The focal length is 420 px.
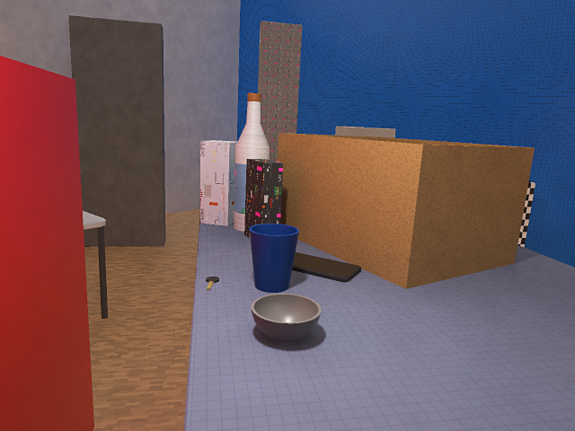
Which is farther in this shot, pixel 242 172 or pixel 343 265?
pixel 242 172

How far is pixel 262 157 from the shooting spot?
2.971 ft

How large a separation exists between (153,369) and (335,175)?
3.786 feet

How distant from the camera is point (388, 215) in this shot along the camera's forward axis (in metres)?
0.660

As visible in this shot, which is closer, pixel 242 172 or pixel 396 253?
pixel 396 253

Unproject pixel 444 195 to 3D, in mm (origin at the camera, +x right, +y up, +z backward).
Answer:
(242, 31, -642)

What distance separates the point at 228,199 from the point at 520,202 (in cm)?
59.7

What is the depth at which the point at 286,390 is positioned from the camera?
380mm

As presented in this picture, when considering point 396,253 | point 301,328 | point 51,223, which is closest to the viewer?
point 301,328

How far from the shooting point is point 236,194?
3.047 ft

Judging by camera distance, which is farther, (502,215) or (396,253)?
(502,215)

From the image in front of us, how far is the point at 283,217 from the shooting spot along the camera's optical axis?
0.931 m

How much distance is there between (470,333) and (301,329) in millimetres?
218

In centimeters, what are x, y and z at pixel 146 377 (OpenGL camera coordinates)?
(-50.0, -57.7, -147.9)

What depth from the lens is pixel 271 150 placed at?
2.473 metres

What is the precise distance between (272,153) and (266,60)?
527mm

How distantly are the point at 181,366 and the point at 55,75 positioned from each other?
109.6 centimetres

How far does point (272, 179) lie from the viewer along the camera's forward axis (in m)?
0.806

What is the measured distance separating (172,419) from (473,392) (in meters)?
1.130

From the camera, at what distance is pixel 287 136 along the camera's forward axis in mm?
892

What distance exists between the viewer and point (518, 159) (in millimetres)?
733

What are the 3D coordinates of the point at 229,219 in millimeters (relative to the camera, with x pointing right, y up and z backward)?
(-136, -9, -977)

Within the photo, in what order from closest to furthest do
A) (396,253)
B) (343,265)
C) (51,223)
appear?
1. (396,253)
2. (343,265)
3. (51,223)
